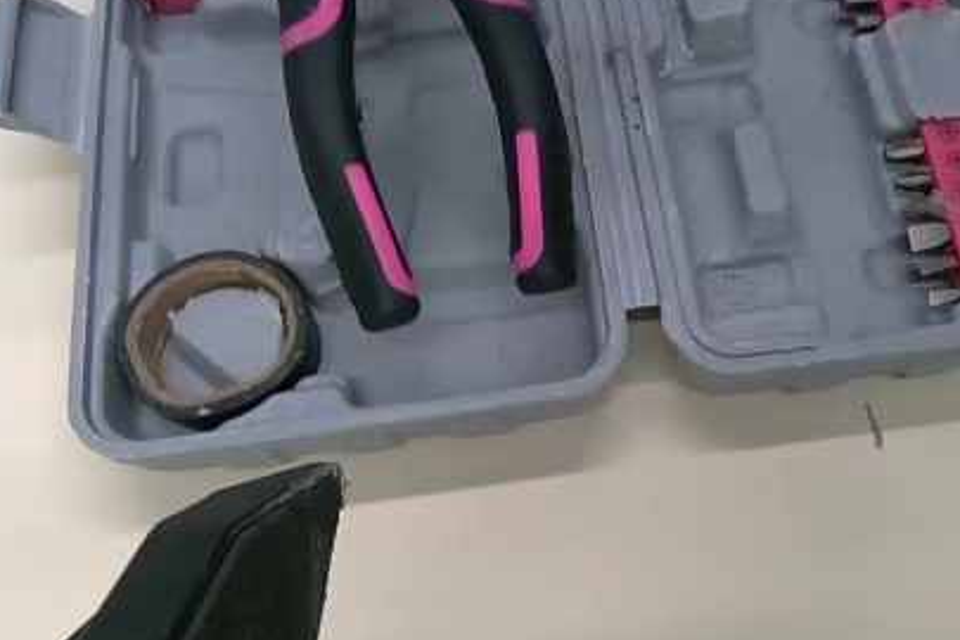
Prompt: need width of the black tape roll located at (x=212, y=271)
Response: roughly 0.041 m

